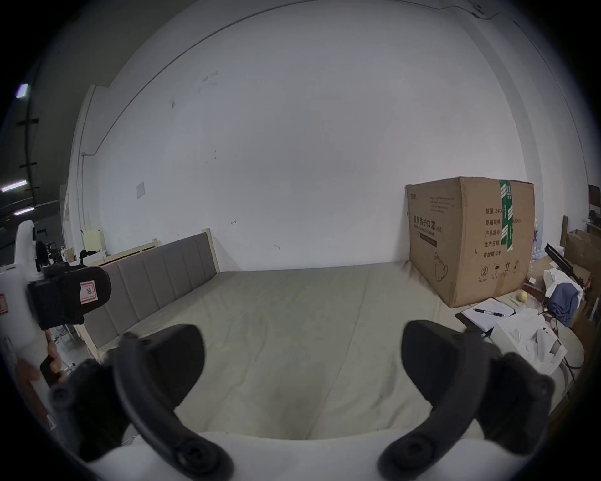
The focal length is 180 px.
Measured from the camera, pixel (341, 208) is 112 cm away.
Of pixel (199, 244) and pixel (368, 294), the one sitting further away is pixel (199, 244).
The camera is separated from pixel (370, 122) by 94 cm.
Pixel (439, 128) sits 81 cm from the camera.
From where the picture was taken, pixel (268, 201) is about 122 cm away.
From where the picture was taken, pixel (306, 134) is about 106 cm away.
